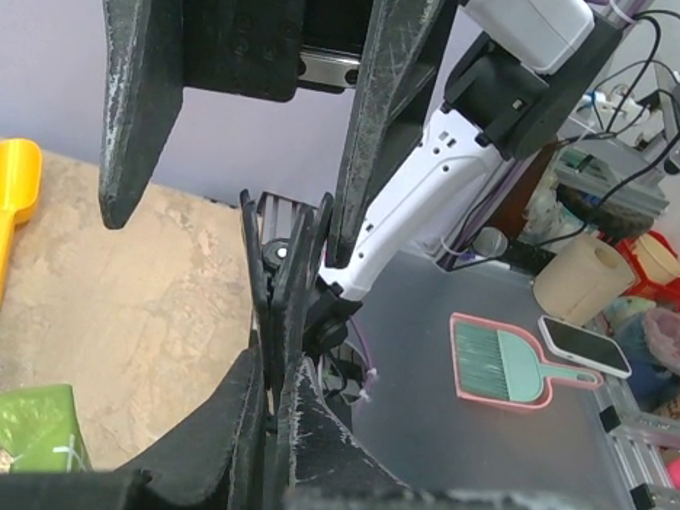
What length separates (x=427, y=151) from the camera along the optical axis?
510mm

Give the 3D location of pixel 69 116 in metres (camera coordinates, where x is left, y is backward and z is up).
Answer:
(0.368, -0.750, 0.187)

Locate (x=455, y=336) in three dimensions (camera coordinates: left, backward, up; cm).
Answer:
(-15.9, -79.1, -11.3)

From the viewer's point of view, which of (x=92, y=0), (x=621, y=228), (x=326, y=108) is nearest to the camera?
(x=92, y=0)

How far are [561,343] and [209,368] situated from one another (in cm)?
53.5

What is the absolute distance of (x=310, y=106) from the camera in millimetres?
768

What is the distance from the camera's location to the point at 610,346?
0.919m

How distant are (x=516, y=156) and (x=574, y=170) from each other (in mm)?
695

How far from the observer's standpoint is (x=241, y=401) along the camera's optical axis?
0.338 feet

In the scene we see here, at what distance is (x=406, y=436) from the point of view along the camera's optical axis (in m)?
0.642

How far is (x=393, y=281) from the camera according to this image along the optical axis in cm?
83.0

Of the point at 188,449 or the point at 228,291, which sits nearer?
the point at 188,449

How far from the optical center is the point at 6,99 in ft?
2.395

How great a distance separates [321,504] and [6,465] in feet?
1.750

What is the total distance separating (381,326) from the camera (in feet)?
2.475

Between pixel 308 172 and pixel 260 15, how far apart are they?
0.659 metres

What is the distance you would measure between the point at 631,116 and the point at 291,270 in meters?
0.814

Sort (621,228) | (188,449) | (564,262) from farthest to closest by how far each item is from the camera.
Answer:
(621,228)
(564,262)
(188,449)

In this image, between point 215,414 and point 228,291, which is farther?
point 228,291

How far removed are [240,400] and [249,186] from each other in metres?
0.765

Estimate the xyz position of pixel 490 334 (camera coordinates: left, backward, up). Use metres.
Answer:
(-0.211, -0.807, -0.113)

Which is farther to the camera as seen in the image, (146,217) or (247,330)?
(146,217)

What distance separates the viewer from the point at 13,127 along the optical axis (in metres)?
0.755
